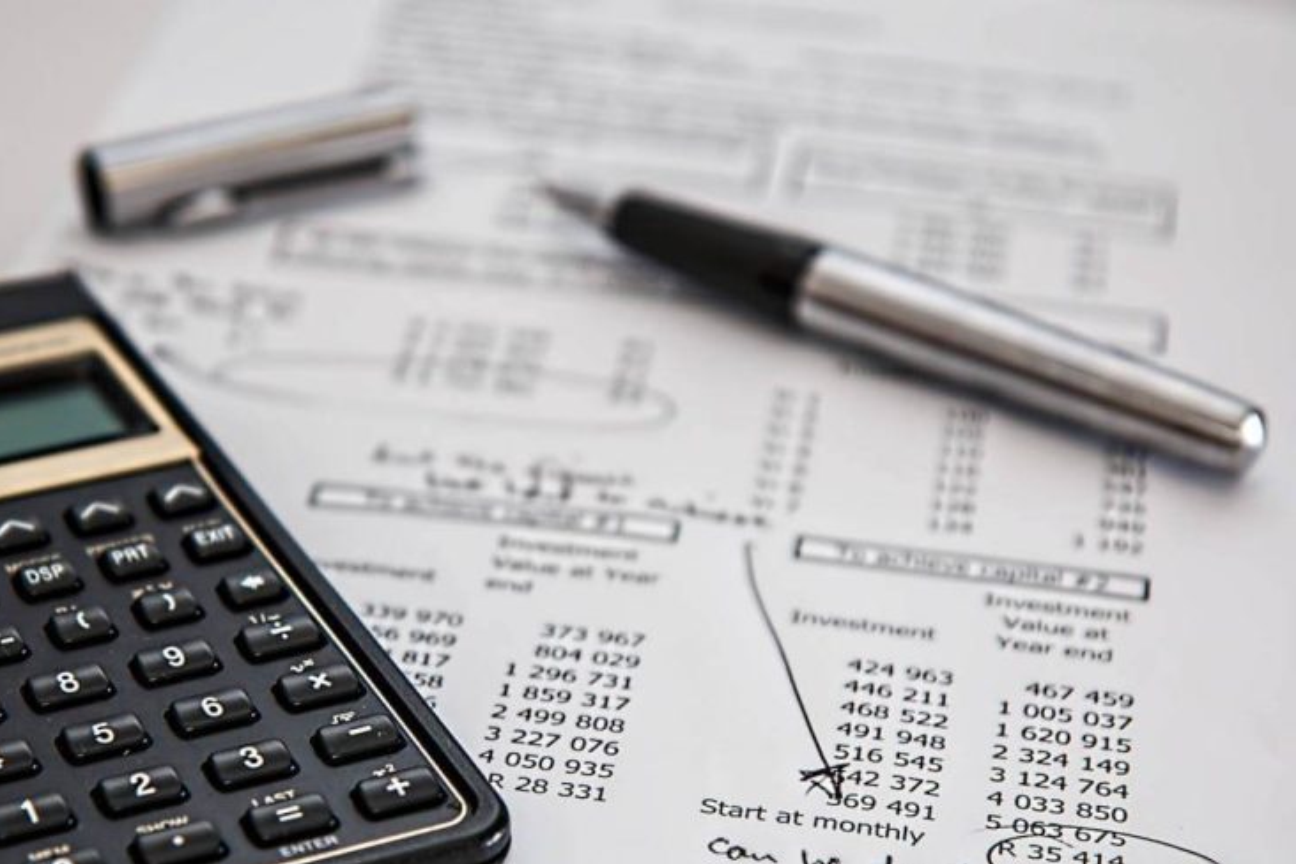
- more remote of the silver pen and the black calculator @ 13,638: silver pen
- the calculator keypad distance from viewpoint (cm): 42
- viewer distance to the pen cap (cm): 55
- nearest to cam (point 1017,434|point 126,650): point 126,650
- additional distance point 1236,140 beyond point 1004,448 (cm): 8
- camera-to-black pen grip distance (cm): 52
